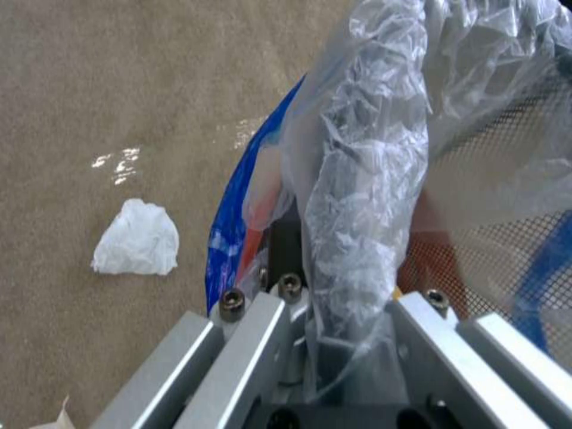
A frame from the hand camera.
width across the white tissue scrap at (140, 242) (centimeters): 10.4
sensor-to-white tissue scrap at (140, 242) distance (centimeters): 41.5
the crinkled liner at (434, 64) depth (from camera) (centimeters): 13.0
